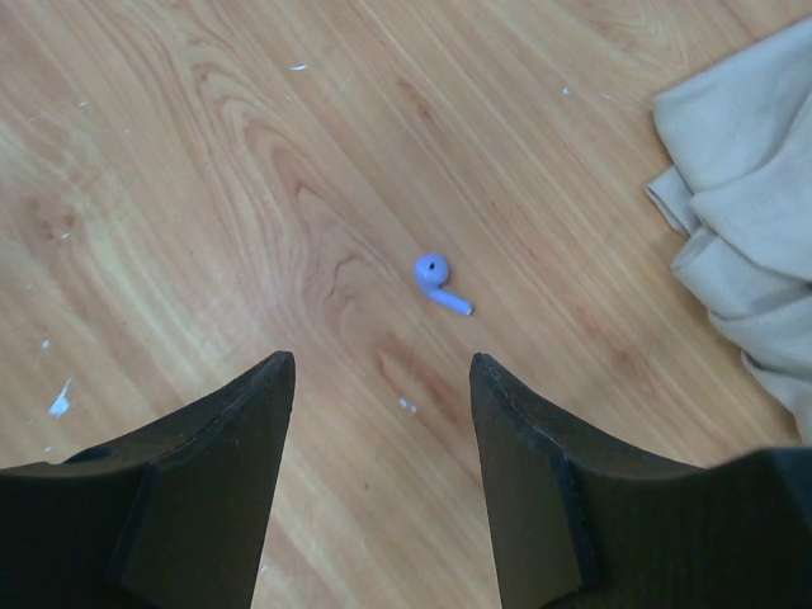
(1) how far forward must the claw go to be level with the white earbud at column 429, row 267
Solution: Roughly 7.3 centimeters ahead of the tips.
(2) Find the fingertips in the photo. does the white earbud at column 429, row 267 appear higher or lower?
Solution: In the photo, the white earbud at column 429, row 267 appears higher than the fingertips.
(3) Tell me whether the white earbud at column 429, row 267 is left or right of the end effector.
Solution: The answer is right.
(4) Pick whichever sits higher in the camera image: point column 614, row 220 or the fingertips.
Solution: Point column 614, row 220 is higher in the camera image.
